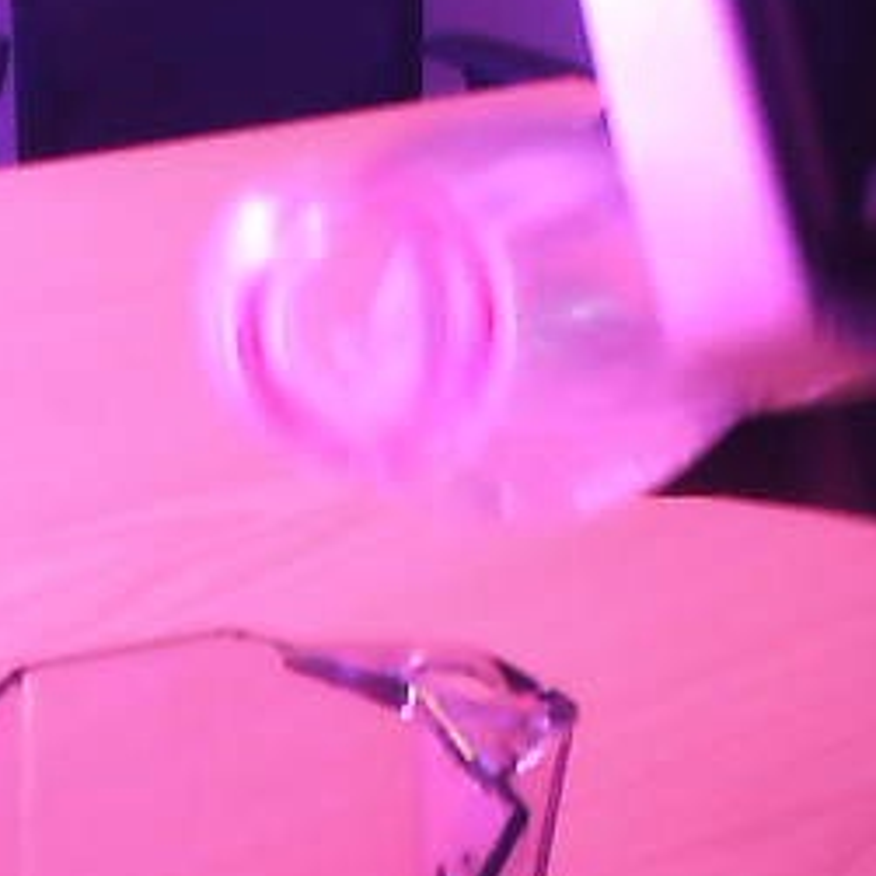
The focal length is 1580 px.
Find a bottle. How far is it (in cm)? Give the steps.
Location: (434, 315)
Opposite edges: (246, 408), (643, 276)
Apparent span = sqrt((643 - 246)^2 + (408 - 276)^2) = 418 px
Real span ≈ 5.2 cm
Depth = focal length * real span / apparent span = 1580 * 5.2 / 418 = 19.7 cm
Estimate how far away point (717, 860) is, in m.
0.351
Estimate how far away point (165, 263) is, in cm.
68.4
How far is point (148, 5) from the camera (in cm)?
172.7
